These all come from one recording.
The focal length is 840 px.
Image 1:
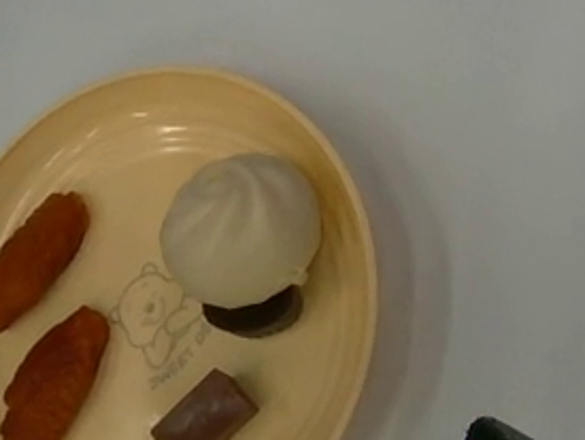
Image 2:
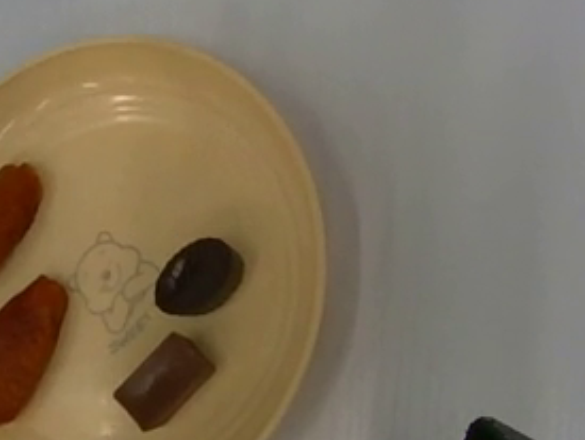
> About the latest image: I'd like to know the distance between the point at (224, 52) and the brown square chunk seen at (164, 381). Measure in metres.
0.140m
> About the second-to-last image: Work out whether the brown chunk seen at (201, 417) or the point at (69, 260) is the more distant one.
the point at (69, 260)
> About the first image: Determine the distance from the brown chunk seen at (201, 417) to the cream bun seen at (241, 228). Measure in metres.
0.071m
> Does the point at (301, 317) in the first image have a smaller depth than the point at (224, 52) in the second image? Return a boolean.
true
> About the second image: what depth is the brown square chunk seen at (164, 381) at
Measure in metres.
0.307m
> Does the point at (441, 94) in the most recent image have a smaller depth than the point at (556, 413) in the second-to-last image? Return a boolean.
false
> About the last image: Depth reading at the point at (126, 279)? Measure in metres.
0.341m
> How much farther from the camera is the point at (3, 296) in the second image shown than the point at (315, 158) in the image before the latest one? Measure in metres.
0.052m
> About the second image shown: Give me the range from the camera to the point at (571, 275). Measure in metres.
0.293m
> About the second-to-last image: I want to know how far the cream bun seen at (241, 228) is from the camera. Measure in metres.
0.279m
